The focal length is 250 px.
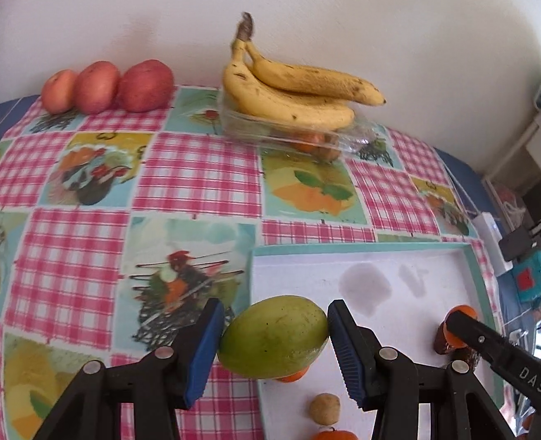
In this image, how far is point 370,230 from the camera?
0.259 metres

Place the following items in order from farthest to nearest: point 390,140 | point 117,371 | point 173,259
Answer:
point 390,140, point 173,259, point 117,371

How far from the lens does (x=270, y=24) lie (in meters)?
0.287

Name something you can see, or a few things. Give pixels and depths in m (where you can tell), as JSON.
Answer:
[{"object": "green mango", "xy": [273, 336], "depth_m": 0.097}, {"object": "clear plastic container", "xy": [293, 133]}, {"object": "white tray", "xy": [413, 271], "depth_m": 0.245}, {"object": "bench", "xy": [83, 243], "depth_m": 0.181}, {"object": "small brown round fruit", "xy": [325, 408], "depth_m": 0.137}]

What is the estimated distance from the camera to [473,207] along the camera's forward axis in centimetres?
37.0

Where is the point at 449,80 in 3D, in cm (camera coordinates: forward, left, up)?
(34.0, -33.7, 27.3)

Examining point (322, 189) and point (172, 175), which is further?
point (322, 189)

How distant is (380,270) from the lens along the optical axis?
235mm

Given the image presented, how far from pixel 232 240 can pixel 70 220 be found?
16.1 centimetres

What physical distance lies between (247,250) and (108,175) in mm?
165

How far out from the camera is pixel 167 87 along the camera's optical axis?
0.935 feet

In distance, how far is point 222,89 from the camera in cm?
25.2

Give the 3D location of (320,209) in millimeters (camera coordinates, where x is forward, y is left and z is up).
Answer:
(258, -51, 11)

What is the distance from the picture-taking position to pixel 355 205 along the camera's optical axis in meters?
0.275

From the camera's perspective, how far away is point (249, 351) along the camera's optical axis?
0.317ft

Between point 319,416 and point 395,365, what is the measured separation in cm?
11.5
